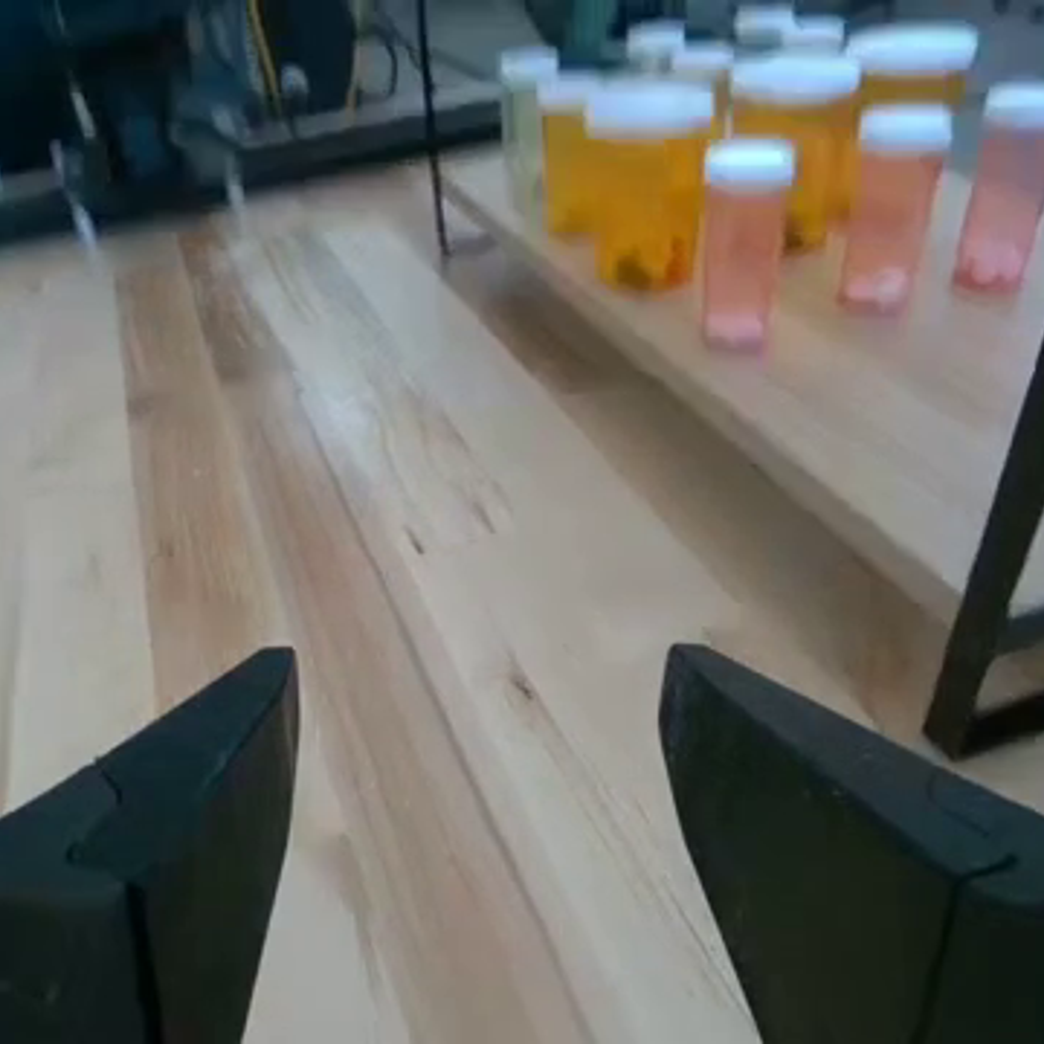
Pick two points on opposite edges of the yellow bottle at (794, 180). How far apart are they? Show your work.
Physical size ≈ 7.0 cm
Edges: (794, 56), (794, 250)
Size in pixels = 250 - 56 = 194 px
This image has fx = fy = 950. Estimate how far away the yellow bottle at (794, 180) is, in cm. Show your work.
Distance from the camera = focal length · physical size / size in pixels = 950 · 7.0 / 194 = 34.3 cm
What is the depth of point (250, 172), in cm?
68.3
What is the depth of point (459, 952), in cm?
20.9
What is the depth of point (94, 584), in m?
0.333
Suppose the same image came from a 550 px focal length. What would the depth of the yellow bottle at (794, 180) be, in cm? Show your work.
Distance from the camera = focal length · physical size / size in pixels = 550 · 7.0 / 194 = 19.8 cm
